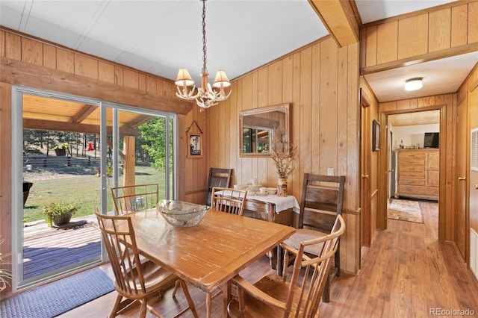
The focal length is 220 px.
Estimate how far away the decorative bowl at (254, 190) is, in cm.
315.7
